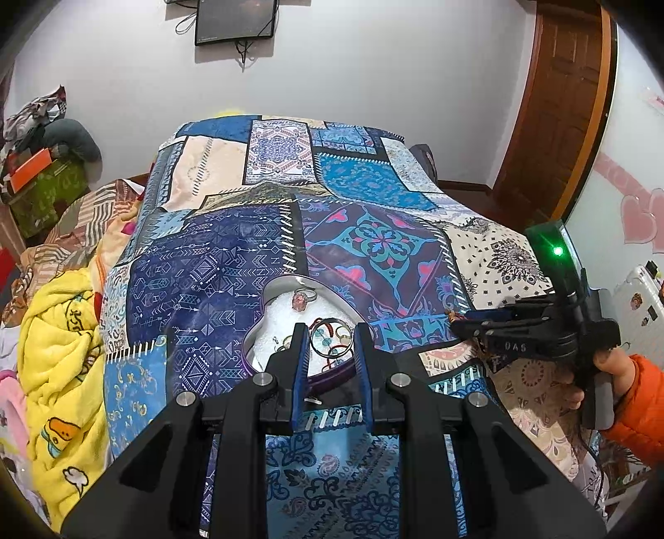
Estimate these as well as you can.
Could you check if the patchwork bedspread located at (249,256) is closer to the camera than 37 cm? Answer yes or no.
Yes
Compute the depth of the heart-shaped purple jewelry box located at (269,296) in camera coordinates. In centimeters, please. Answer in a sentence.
Looking through the camera, the heart-shaped purple jewelry box located at (269,296) is about 20.7 cm away.
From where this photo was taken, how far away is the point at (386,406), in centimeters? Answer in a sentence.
The camera sees the point at (386,406) at a depth of 6.9 cm.
